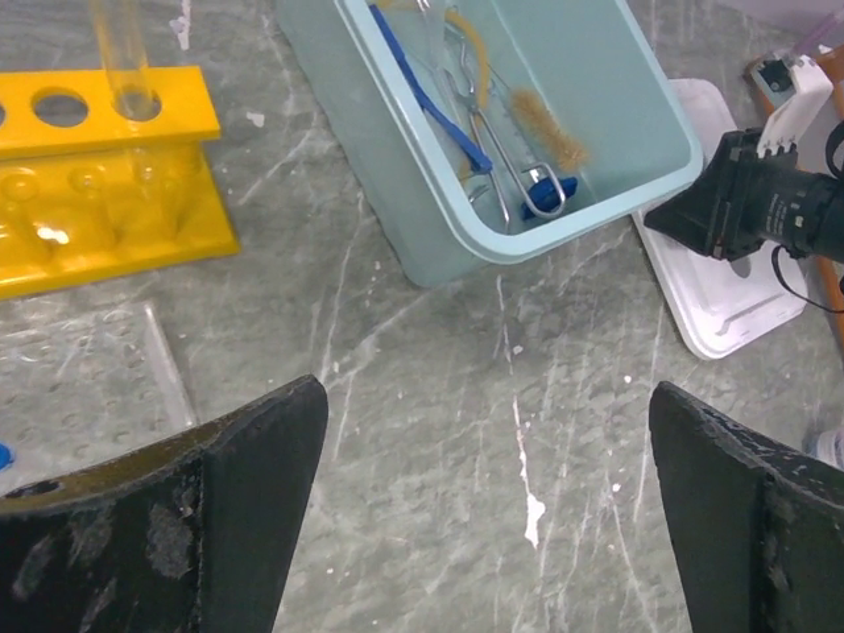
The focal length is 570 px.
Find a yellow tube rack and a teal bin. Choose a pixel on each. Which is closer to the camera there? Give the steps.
Yellow tube rack: pixel (89, 203), depth ≈ 33.3 cm
Teal bin: pixel (566, 45), depth ≈ 45.1 cm
Depths: 33.3 < 45.1
Closer: yellow tube rack
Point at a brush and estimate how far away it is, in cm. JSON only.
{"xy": [532, 112], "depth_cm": 48.2}
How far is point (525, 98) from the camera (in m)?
0.485
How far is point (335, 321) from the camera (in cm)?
39.9
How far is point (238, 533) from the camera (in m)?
0.101
